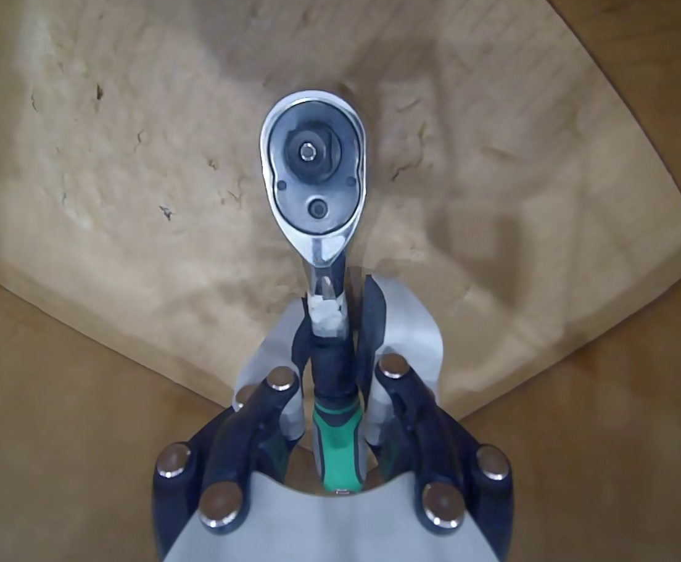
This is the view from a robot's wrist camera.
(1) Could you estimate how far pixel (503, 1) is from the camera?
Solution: 3.1 in
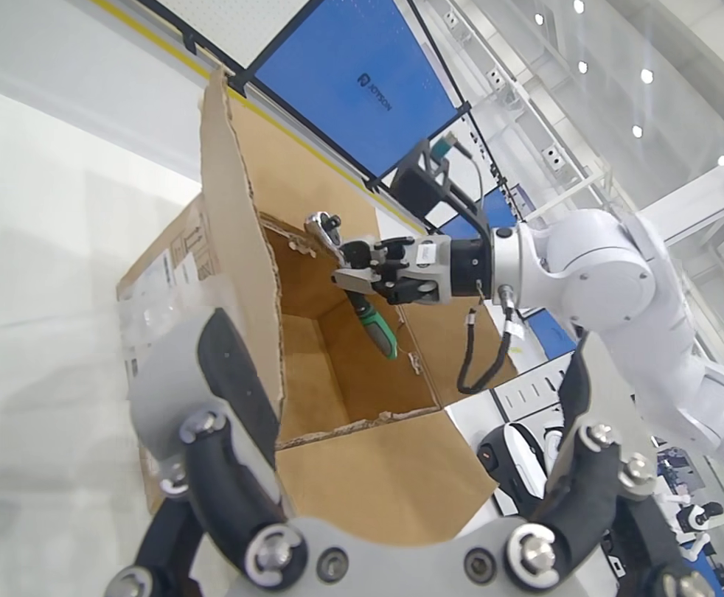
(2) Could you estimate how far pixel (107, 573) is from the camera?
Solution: 10.4 in
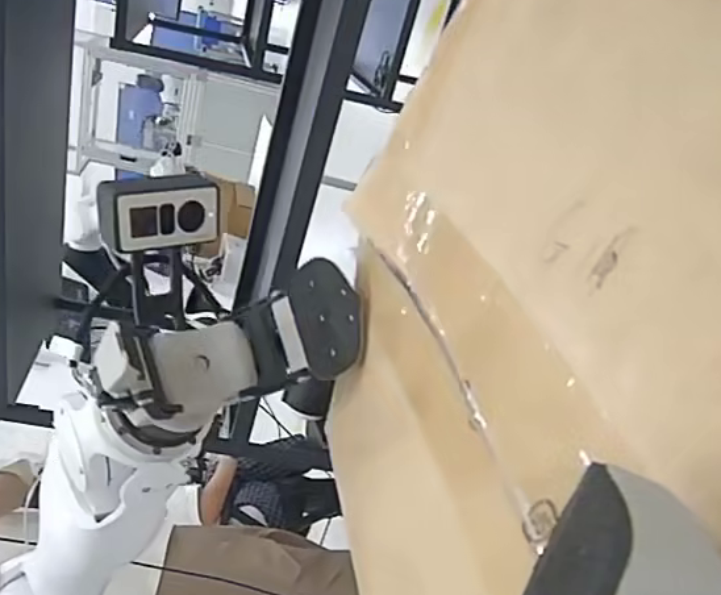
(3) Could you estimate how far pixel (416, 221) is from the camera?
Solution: 10.9 in
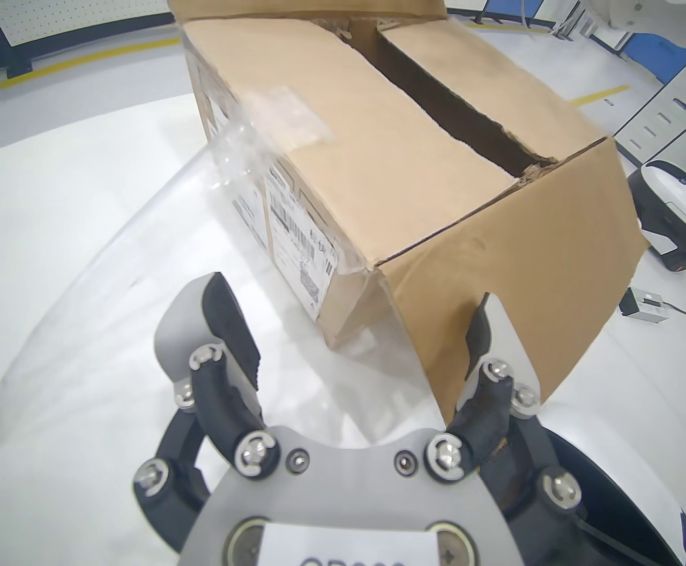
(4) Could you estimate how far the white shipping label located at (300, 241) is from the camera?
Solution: 6.5 in
